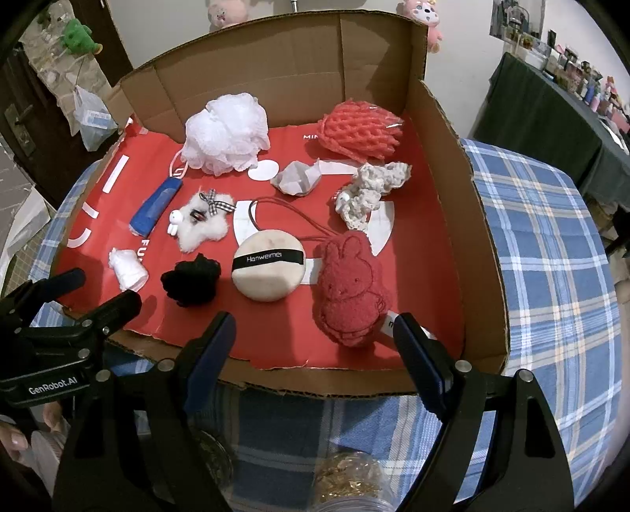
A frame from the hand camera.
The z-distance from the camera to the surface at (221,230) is 18.7 centimetres.
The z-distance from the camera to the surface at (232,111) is 19.1 centimetres.
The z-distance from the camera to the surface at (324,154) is 23.4 centimetres.
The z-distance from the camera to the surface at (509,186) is 19.6 centimetres.
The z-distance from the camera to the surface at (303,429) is 12.3 centimetres.
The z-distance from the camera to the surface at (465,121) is 92.7 centimetres.
